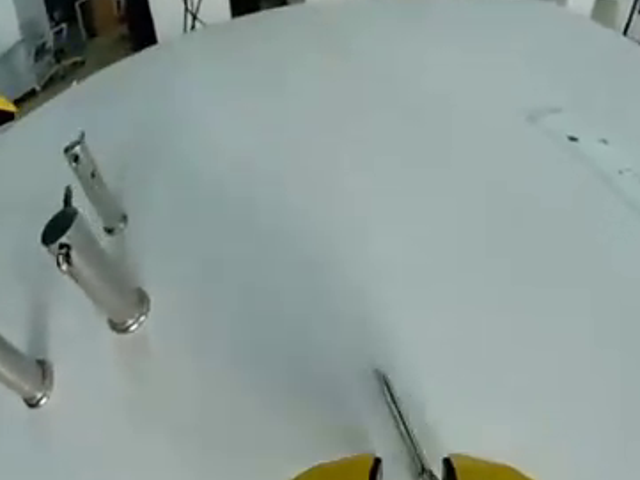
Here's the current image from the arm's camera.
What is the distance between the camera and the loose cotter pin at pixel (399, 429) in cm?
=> 12.6 centimeters
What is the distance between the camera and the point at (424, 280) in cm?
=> 16.9 centimeters
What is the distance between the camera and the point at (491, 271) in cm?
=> 16.8 centimeters
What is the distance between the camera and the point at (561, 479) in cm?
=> 10.1 centimeters
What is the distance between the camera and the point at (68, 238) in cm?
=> 11.8 centimeters
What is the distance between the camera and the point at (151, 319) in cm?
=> 17.1 centimeters
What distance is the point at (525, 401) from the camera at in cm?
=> 12.5 centimeters
